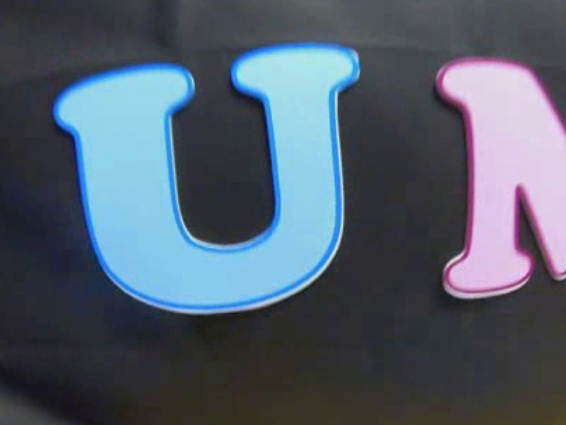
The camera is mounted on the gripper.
What's the z-distance of the surface at x=255, y=418 from the camera? Use cm.
approx. 52.0 centimeters
From where this photo was taken, how far away is the surface at x=264, y=169? Use cm.
approx. 45.2 centimeters
what depth is the surface at x=83, y=187 at
Use cm.
approx. 46.2 centimeters
